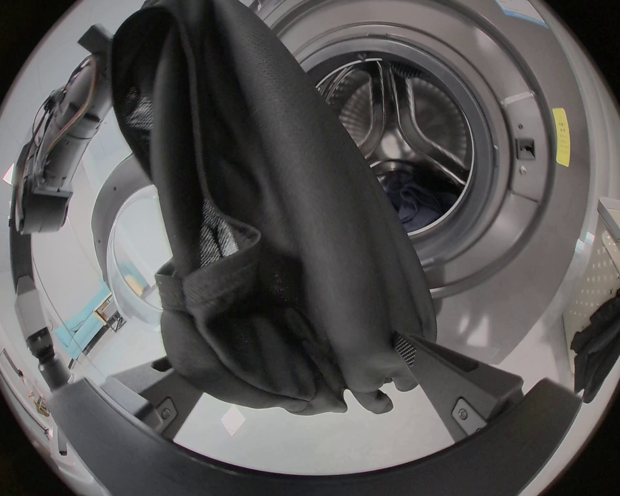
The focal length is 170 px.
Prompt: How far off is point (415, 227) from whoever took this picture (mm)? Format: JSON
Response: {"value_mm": 316}

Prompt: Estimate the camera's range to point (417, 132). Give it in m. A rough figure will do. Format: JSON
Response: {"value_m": 0.31}

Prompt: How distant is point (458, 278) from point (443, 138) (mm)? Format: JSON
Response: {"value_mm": 340}

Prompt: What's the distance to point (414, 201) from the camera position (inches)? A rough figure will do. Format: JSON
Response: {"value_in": 13}

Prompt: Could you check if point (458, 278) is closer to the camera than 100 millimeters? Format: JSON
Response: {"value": false}

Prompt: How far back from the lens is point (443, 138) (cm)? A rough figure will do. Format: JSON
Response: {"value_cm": 29}

